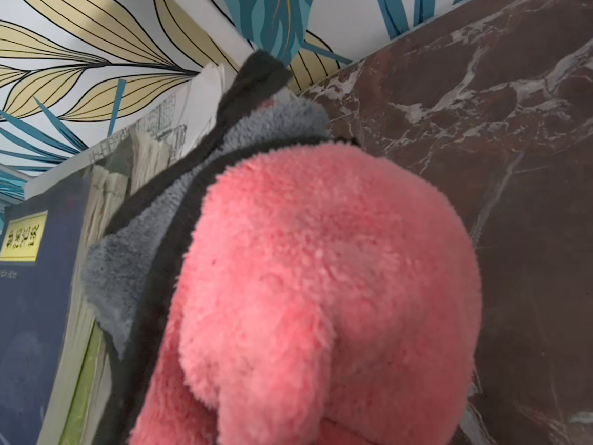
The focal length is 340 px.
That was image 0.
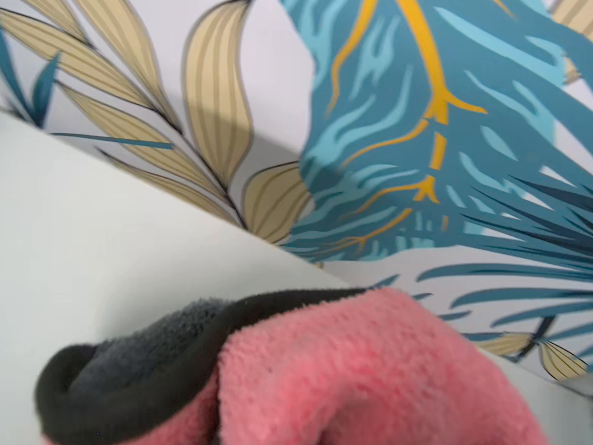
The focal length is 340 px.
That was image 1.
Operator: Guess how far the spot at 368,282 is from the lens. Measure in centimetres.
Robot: Roughly 52.7 centimeters
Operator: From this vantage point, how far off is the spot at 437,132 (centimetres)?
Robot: Roughly 32.8 centimeters
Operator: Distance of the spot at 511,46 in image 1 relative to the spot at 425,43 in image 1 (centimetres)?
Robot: Roughly 5.8 centimeters
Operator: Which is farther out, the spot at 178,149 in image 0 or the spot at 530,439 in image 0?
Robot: The spot at 530,439 in image 0
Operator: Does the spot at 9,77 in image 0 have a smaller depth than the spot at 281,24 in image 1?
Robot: No
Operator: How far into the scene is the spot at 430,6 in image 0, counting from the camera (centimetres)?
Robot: Roughly 37.7 centimeters
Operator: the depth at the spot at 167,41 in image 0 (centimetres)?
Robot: Roughly 40.3 centimeters
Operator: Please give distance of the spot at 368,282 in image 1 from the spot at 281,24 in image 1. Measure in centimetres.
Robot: Roughly 36.0 centimeters
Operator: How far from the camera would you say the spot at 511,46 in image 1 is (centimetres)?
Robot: Roughly 26.4 centimeters
